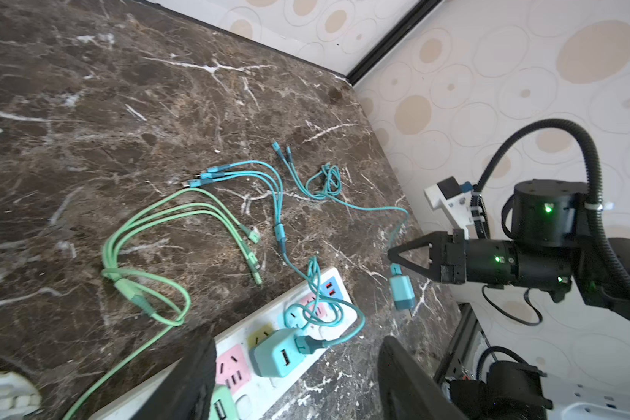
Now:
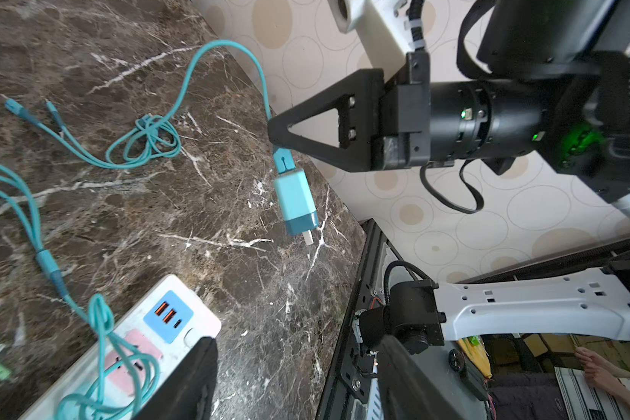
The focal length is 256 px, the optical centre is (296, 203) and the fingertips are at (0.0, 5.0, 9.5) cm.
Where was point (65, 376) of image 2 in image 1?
[285, 296]
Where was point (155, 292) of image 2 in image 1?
[327, 273]
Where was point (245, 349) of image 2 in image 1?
[360, 349]
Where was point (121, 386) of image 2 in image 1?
[323, 311]
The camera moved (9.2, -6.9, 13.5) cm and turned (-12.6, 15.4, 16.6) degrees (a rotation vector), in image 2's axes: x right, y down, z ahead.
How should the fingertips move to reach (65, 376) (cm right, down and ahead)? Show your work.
Match in image 1: (285, 296)
Lens distortion: small
Without the rotation = (285, 296) rotated by (12.6, -15.4, -16.6) degrees = (236, 248)
Disparity in x = 236 - 65 = 171 px
Pixels from centre = 236 - 296 = -60 px
Depth = (focal length * move right - pixels from centre * move ahead) / disparity = (256 * 9.2 - (-60) * 13.5) / 171 = (2355.2 - (-810)) / 171 = 3165.2 / 171 = 18.5 cm
Right of the camera ~ -16.8 cm
Down from the camera ~ 11.7 cm
From the fingertips = (right, down, depth) - fingertips = (-16.8, 11.7, 18.5) - (0.0, 5.0, 9.5) = (-16.8, 6.7, 9.0) cm
Would closing now pinch that exact spot? no
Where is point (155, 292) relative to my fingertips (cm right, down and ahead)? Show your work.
Match in image 1: (327, 273)
Lens distortion: small
Without the rotation = (327, 273) rotated by (12.6, -15.4, -16.6) degrees = (269, 214)
Disparity in x = 269 - 155 = 114 px
Pixels from centre = 269 - 296 = -27 px
Depth = (focal length * move right - pixels from centre * move ahead) / disparity = (256 * 9.2 - (-27) * 13.5) / 114 = (2355.2 - (-364.5)) / 114 = 2719.7 / 114 = 23.9 cm
Right of the camera ~ -13.2 cm
Down from the camera ~ 7.8 cm
From the fingertips = (right, down, depth) - fingertips = (-13.2, 7.8, 23.9) - (0.0, 5.0, 9.5) = (-13.2, 2.8, 14.4) cm
Would closing now pinch that exact spot? no
